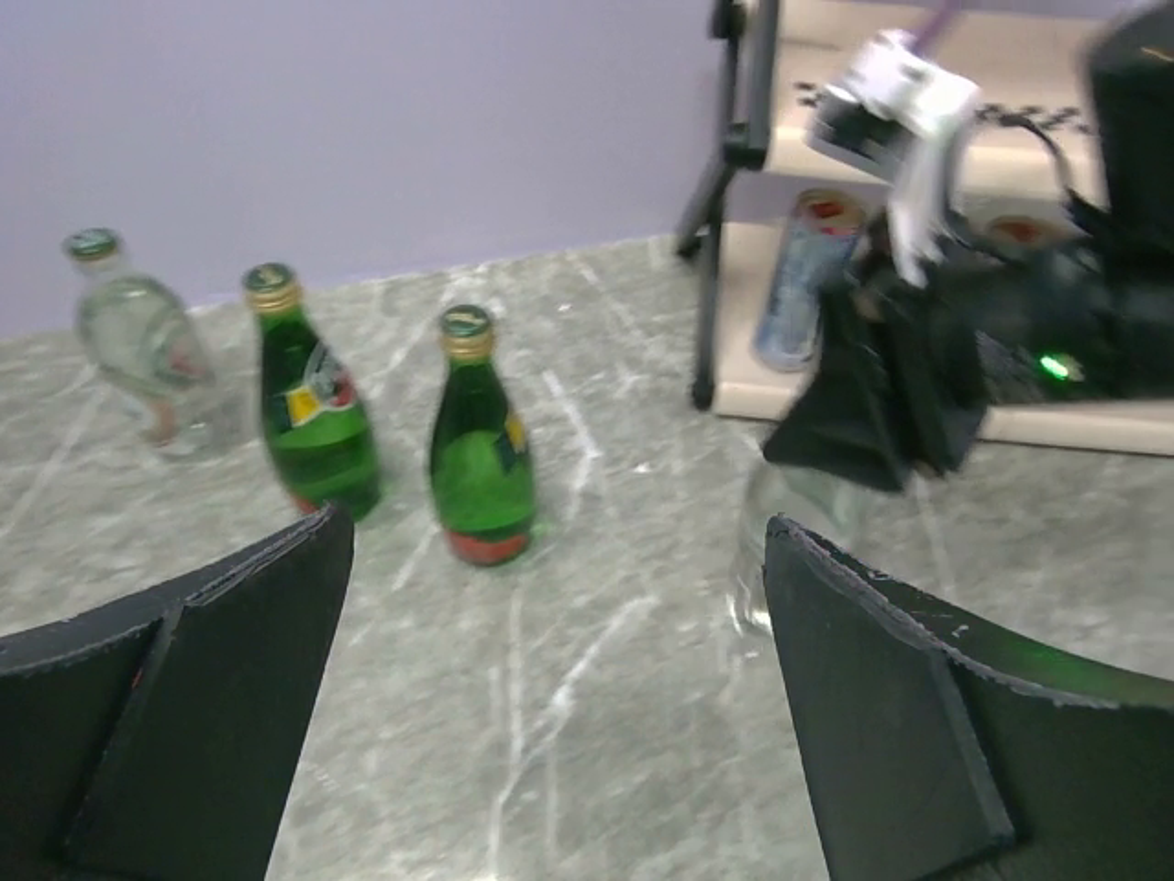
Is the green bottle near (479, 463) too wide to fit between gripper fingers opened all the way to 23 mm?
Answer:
Yes
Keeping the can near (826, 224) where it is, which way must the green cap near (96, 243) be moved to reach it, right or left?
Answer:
right
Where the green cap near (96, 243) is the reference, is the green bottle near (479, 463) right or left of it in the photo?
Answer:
right
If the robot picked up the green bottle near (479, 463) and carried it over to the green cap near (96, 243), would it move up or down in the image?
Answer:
up
